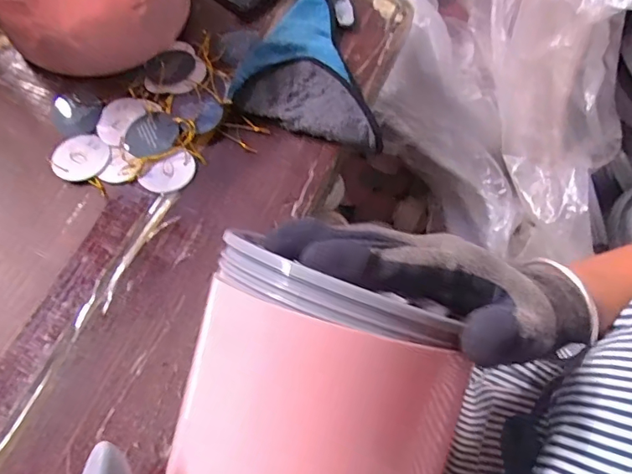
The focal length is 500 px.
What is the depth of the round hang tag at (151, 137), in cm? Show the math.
Edge pixels: (125, 135), (179, 135)
True size ≈ 5.3 cm
Apparent size = 179 − 125 = 54 px
Distance = focal length × true size ÷ apparent size = 500 × 5.3 ÷ 54 = 49.1 cm
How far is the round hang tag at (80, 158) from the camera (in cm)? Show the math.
Edge pixels: (50, 158), (110, 158)
True size ≈ 5.7 cm
Apparent size = 110 − 50 = 60 px
Distance = focal length × true size ÷ apparent size = 500 × 5.7 ÷ 60 = 47.5 cm
